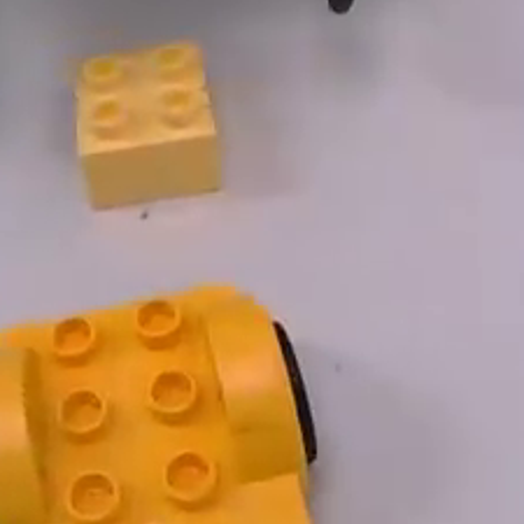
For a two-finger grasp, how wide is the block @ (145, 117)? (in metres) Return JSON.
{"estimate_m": 0.031}
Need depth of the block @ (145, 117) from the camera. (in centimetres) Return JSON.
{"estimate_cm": 21.1}
